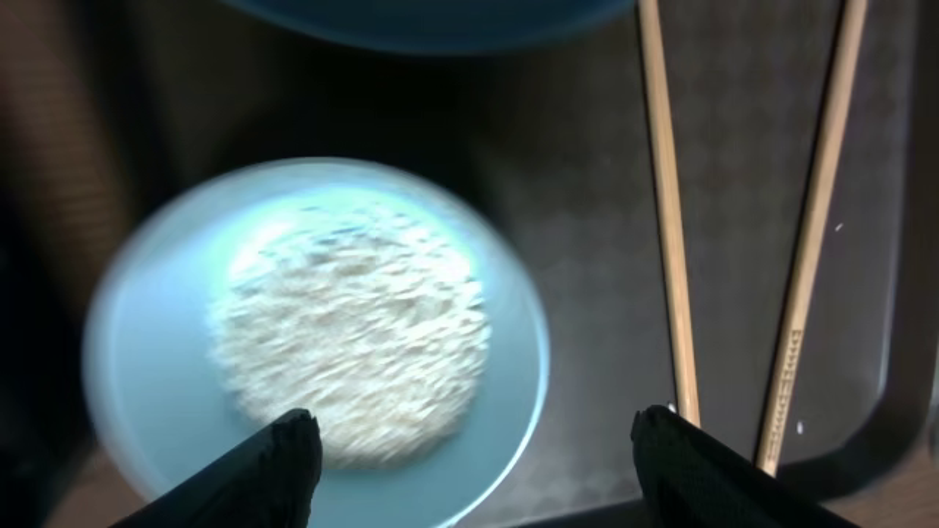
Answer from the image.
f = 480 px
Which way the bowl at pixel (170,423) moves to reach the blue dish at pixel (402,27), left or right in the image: right.
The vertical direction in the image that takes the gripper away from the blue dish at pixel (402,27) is down.
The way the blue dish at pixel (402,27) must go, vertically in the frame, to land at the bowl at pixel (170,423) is down.
